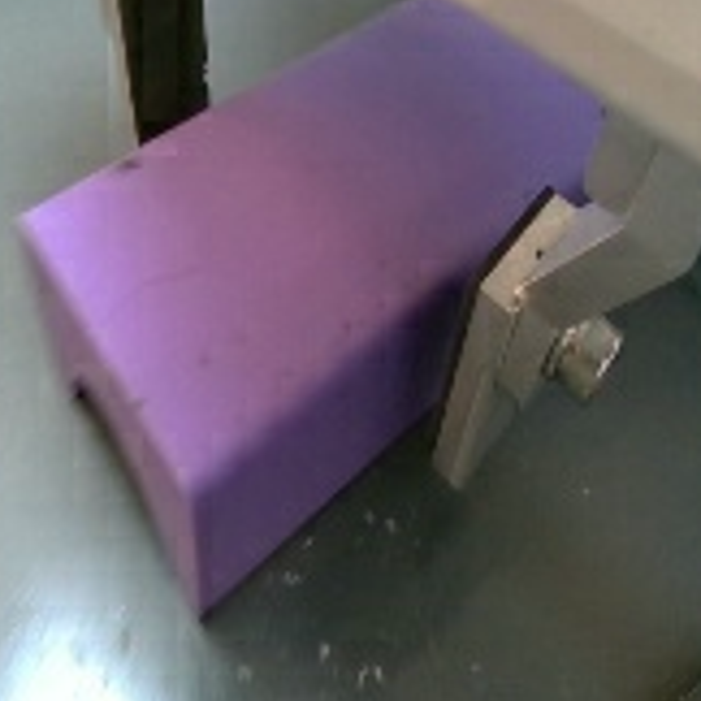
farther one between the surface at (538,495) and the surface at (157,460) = surface at (538,495)
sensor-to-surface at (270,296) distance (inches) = 4.6
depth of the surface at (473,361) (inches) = 4.8
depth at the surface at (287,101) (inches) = 6.2
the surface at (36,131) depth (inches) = 7.3
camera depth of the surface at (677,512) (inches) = 5.9
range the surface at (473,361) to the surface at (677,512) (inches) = 2.4
